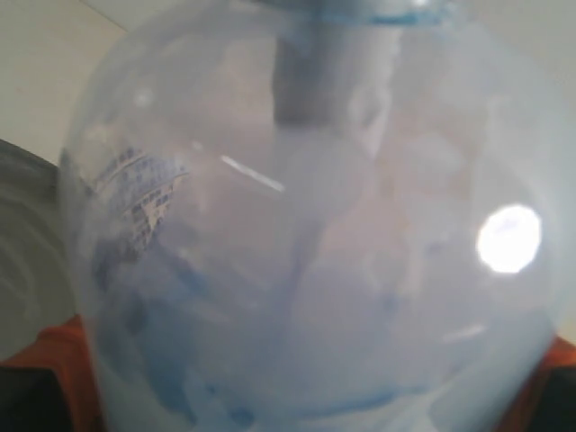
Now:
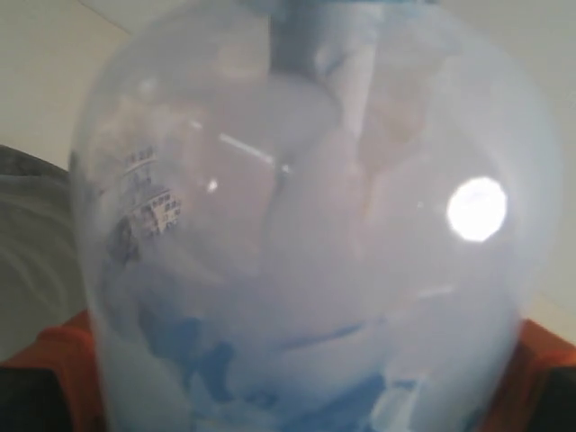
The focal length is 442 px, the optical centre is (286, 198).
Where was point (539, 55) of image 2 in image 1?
[513, 46]
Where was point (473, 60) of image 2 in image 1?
[449, 50]
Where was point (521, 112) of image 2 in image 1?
[494, 102]
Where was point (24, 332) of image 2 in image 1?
out of view
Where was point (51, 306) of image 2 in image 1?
[12, 293]
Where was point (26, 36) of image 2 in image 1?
out of view
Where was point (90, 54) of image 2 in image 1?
[58, 34]
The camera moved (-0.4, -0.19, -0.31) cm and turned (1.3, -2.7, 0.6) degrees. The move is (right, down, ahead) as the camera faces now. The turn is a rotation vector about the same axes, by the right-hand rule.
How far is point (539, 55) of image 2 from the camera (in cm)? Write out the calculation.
In image 1: (513, 46)
Lens distortion: small
Corrected for the turn = (513, 46) rotated by (-1.3, 2.7, -0.6) degrees = (537, 51)
Shift in y = 51 - 55 = -4 px, too small to triangulate
Depth by eye: about 39.7 cm
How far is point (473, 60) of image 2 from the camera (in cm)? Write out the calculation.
In image 1: (449, 50)
Lens distortion: small
Corrected for the turn = (449, 50) rotated by (-1.3, 2.7, -0.6) degrees = (470, 57)
Shift in x = 470 - 473 = -3 px, too small to triangulate
Depth by eye: about 39.9 cm
